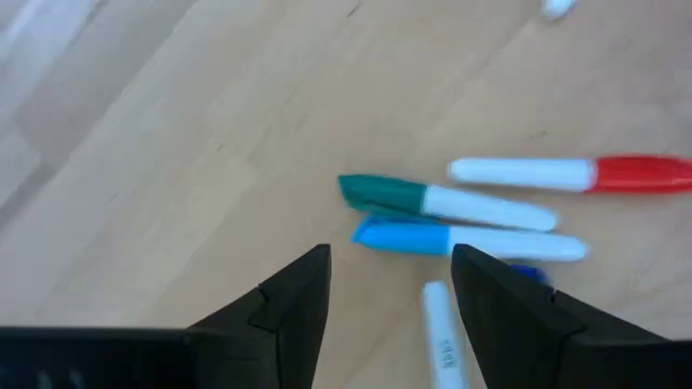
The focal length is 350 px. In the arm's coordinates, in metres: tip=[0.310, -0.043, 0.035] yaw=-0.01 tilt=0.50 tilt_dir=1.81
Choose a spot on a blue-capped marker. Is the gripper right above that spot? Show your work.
Blue-capped marker: pixel (400, 236)
Where the gripper would land: (386, 255)
Gap right in the picture ≈ 0.006 m
Gap up in the picture ≈ 0.008 m
Picture right, in the arm's axes = (cos(yaw), sin(yaw)) = (cos(-0.01), sin(-0.01)) = (1.000, -0.010)
Picture up, in the arm's axes = (-sin(yaw), cos(yaw)) = (0.010, 1.000)
Move = gap right × picture right + gap up × picture up = 0.006 × (1.000, -0.010) + 0.008 × (0.010, 1.000) = (0.006, 0.008) m
New position = tip + move = (0.310, -0.043) + (0.006, 0.008) = (0.316, -0.035) m
Distance to move = √(0.006² + 0.008²) = 0.010 m
Lined up (within 0.02 m)? 0.010 < 0.02, so yes
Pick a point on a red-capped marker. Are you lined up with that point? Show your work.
Red-capped marker: pixel (616, 173)
Where the gripper would land: (386, 255)
Gap right in the picture ≈ 0.086 m
Gap up in the picture ≈ 0.031 m
Picture right, in the arm's axes = (cos(yaw), sin(yaw)) = (cos(-0.01), sin(-0.01)) = (1.000, -0.010)
Picture up, in the arm's axes = (-sin(yaw), cos(yaw)) = (0.010, 1.000)
Move = gap right × picture right + gap up × picture up = 0.086 × (1.000, -0.010) + 0.031 × (0.010, 1.000) = (0.086, 0.030) m
New position = tip + move = (0.310, -0.043) + (0.086, 0.030) = (0.396, -0.013) m
Distance to move = √(0.086² + 0.030²) = 0.091 m
Lined up (within 0.02 m)? 0.091 ≥ 0.02, so no
